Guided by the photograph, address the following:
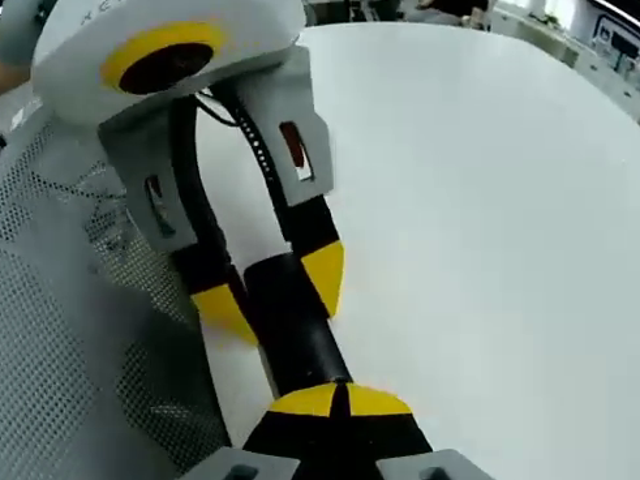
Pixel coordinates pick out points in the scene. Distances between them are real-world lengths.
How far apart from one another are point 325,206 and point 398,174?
0.123m

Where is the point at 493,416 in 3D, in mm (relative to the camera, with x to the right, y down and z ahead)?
(100, 103, 111)

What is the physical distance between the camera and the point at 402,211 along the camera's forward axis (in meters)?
0.199

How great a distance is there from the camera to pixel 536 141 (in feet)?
0.800

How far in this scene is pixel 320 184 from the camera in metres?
0.119

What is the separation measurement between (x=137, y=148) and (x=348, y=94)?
285mm

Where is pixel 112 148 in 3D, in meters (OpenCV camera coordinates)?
(-0.087, -0.039, 0.086)

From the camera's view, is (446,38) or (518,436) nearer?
(518,436)

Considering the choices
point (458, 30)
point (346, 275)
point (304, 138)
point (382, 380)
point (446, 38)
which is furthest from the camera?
point (458, 30)

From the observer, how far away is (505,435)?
0.103m

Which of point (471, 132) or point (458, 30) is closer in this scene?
point (471, 132)

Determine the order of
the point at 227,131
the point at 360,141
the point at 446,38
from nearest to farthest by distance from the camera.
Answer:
the point at 360,141
the point at 227,131
the point at 446,38

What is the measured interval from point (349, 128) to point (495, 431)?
0.938 ft

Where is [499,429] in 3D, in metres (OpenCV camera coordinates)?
(0.104, 0.111, 0.106)

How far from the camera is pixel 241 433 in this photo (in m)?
0.125

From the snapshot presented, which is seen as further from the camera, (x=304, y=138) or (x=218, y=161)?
(x=218, y=161)

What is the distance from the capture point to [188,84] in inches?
3.04

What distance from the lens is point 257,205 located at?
0.711 ft

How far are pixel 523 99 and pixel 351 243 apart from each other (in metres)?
0.398

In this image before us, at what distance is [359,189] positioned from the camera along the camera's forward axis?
0.707ft

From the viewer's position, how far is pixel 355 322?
0.157m

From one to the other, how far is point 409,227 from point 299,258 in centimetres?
9.6

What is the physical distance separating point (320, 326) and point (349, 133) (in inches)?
7.55
